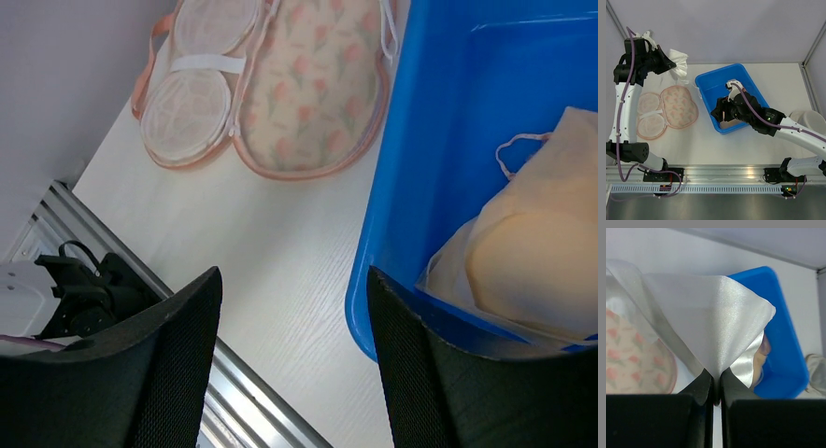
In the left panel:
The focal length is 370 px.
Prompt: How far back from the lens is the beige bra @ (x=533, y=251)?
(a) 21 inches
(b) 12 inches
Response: (b) 12 inches

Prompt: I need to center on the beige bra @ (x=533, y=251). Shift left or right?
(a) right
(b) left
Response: (a) right

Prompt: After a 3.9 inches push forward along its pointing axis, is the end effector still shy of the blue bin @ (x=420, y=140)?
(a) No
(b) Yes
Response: (b) Yes

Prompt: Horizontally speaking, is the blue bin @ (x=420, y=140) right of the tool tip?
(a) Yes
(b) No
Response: (a) Yes

